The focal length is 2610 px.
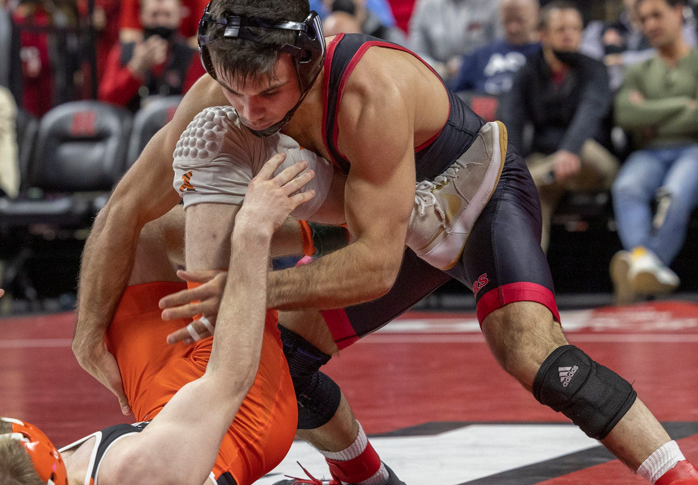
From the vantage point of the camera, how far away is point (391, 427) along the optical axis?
832 centimetres

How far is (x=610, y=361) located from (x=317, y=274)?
5927mm

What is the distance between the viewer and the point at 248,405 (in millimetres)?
5075

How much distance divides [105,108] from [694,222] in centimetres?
461

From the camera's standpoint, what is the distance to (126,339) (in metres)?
5.53

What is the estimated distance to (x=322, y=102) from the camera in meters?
5.35

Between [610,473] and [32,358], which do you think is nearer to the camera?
[610,473]

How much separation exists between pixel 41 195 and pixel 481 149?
13051 millimetres

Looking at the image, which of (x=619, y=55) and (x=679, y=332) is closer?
(x=679, y=332)

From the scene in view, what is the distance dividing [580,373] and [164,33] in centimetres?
1245

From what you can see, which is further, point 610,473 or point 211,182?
point 610,473

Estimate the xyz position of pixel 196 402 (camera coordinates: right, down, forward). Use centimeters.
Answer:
(-26, 28, 452)

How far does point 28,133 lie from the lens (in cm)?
1886

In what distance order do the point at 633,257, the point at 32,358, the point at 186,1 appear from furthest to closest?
the point at 186,1, the point at 633,257, the point at 32,358

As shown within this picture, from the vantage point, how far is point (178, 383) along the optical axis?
515 cm

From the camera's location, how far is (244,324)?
15.4 feet

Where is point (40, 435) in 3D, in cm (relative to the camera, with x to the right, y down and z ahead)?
(-52, 32, 437)

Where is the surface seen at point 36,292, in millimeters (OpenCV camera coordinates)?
(-2273, 360, 18957)

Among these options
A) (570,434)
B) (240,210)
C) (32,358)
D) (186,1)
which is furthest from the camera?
(186,1)

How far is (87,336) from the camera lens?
18.4 feet

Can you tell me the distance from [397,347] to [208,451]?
827 cm

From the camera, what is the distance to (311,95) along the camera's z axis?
17.5ft

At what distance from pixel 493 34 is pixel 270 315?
12379mm
